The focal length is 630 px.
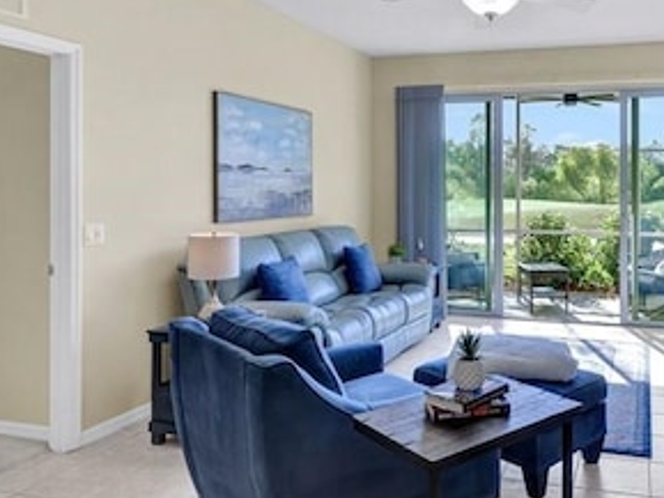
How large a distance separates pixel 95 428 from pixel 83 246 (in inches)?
39.0

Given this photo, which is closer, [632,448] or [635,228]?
[632,448]

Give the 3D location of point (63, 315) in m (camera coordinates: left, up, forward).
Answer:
(1.32, -0.32, 3.78)

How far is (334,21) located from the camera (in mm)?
5390

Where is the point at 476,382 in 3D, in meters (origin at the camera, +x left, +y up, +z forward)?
(-0.47, -0.42, 2.00)

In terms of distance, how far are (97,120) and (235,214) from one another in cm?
133

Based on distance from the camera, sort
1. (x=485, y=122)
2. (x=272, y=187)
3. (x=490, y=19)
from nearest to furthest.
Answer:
(x=490, y=19) < (x=272, y=187) < (x=485, y=122)

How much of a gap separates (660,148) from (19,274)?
17.0 ft

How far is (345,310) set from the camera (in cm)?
460

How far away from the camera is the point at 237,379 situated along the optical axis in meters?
2.12

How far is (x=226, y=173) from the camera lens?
478 cm

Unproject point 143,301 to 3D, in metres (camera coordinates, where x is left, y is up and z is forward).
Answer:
(1.05, -0.29, 4.20)

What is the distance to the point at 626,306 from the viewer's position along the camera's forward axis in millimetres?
5851

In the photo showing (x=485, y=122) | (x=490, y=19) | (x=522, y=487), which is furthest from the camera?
(x=485, y=122)

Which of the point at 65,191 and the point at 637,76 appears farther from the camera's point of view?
the point at 637,76

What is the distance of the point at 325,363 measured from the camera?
7.67 feet

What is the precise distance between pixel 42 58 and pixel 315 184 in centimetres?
259

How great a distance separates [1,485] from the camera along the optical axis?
349 centimetres

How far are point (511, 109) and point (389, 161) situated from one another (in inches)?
56.9

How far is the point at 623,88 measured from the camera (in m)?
5.61

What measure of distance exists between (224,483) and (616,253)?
4787 millimetres

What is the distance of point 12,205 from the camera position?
3975 mm

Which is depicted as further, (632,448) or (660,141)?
(660,141)
